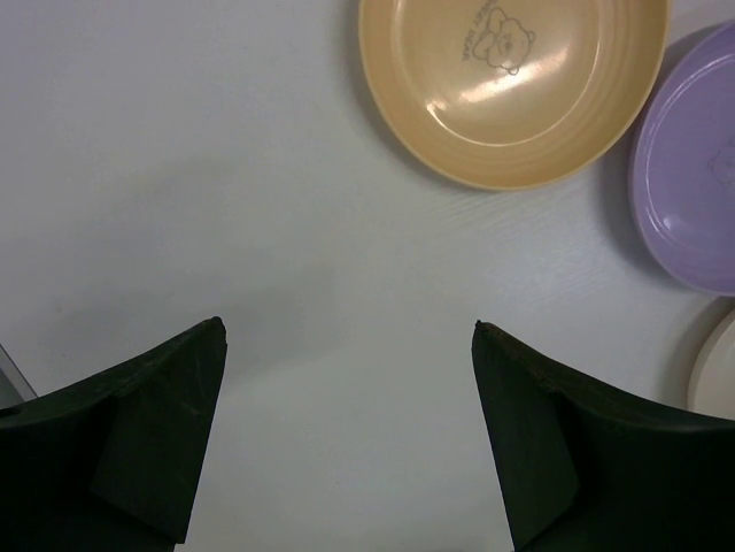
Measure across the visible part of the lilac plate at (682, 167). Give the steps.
True size ~ 15.4 cm
Opposite edges: (682, 60), (682, 281)
Size in the image = 281 - 60 = 221 px
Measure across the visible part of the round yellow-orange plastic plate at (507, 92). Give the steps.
True size ~ 18.1 cm
Opposite edges: (373, 94), (648, 94)
Size in the image = 648 - 373 = 275 px
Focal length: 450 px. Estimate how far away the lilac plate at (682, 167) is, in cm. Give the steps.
Distance = focal length * true size / size in the image = 450 * 15.4 / 221 = 31.4 cm
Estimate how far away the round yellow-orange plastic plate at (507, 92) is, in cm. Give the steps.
Distance = focal length * true size / size in the image = 450 * 18.1 / 275 = 29.6 cm
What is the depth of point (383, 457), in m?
0.372
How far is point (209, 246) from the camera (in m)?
0.314
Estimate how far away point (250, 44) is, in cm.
28.4
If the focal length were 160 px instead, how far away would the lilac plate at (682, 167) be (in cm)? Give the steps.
Distance = focal length * true size / size in the image = 160 * 15.4 / 221 = 11.1 cm
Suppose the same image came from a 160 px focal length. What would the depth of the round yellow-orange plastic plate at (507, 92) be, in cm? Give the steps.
Distance = focal length * true size / size in the image = 160 * 18.1 / 275 = 10.5 cm
